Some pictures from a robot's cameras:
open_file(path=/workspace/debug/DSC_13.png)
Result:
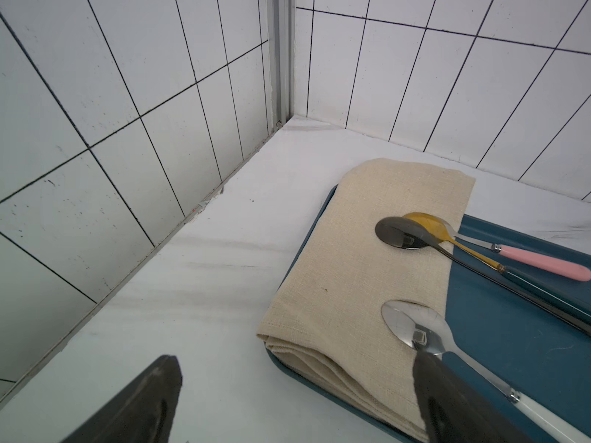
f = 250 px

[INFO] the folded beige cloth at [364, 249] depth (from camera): 0.251 m.
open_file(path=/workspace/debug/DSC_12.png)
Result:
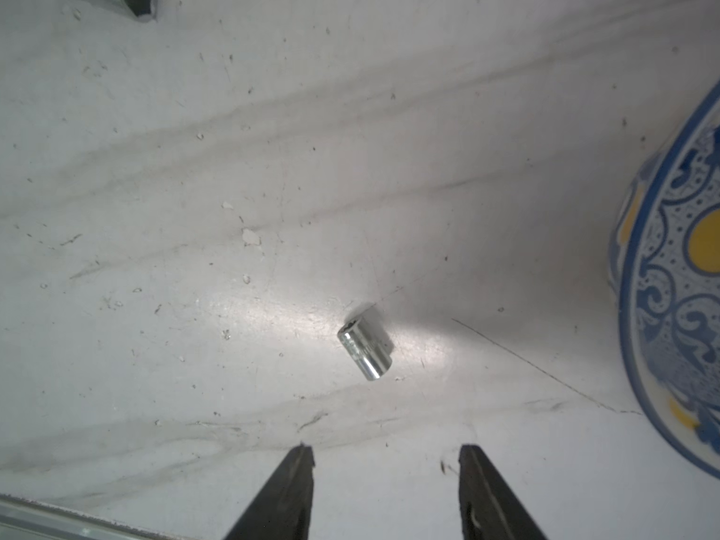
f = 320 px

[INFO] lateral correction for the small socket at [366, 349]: Left 0.010 m.
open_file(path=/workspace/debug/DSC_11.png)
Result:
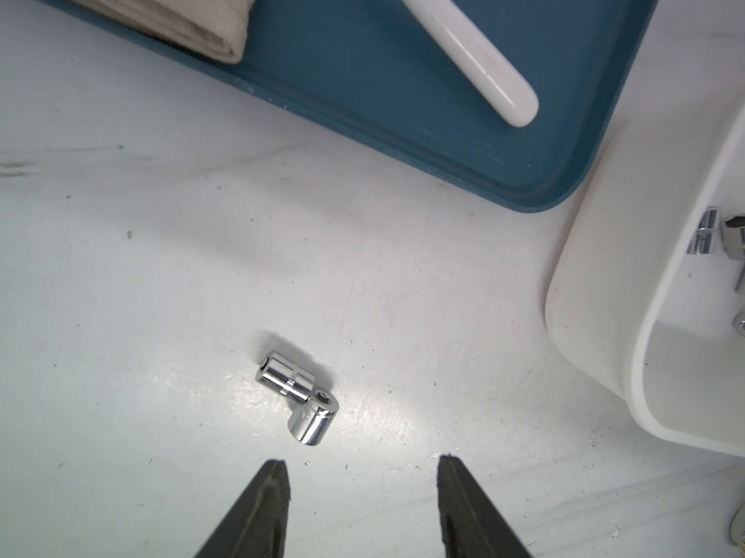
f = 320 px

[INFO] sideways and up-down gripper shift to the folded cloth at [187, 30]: Left 0.054 m, up 0.111 m.
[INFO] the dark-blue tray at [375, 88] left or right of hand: Right.
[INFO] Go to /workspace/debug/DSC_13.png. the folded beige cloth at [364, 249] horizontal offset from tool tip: Right 0.079 m.
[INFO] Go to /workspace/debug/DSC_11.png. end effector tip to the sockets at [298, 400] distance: 0.065 m.
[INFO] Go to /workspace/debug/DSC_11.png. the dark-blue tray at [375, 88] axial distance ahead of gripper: 0.099 m.
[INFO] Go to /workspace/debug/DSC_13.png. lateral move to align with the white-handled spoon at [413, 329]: Right 0.105 m.
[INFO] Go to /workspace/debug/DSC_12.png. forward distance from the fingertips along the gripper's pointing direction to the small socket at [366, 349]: 0.050 m.
